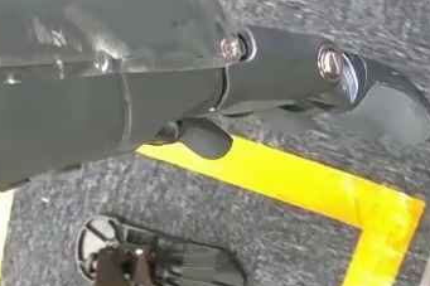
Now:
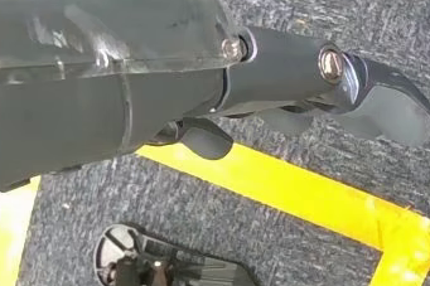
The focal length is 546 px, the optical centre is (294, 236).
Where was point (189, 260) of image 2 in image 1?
[171, 247]
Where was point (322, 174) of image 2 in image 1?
[298, 155]
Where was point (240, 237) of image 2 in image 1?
[220, 222]
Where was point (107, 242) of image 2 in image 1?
[88, 234]
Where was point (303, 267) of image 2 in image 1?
[284, 249]
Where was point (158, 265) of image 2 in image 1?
[139, 253]
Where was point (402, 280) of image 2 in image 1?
[383, 256]
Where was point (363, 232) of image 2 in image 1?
[342, 210]
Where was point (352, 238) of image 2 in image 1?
[331, 217]
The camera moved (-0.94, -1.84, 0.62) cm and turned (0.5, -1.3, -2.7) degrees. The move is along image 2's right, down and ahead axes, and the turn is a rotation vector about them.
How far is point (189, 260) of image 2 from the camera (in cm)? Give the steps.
In image 1: (171, 247)
Lens distortion: small
With the camera's turn undone = (171, 247) rotated by (-0.5, 1.3, 2.7) degrees = (183, 246)
Shift in y = 246 - 260 = -14 px
Pixels from centre = 246 - 236 = 10 px
Depth = (focal length * move down - pixels from centre * move ahead) / shift = (546 * (-1.84) - 10 * 0.62) / (-14) = (-1004.64 - 6.2) / (-14) = -1010.84 / (-14) = 72.2 cm
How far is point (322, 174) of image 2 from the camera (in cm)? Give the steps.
In image 1: (298, 155)
Lens distortion: small
With the camera's turn undone = (298, 155) rotated by (-0.5, 1.3, 2.7) degrees = (314, 160)
Shift in y = 160 - 174 = -14 px
Pixels from centre = 160 - 236 = -76 px
Depth = (focal length * move down - pixels from centre * move ahead) / shift = (546 * (-1.84) - (-76) * 0.62) / (-14) = (-1004.64 - (-47.12)) / (-14) = -957.52 / (-14) = 68.4 cm
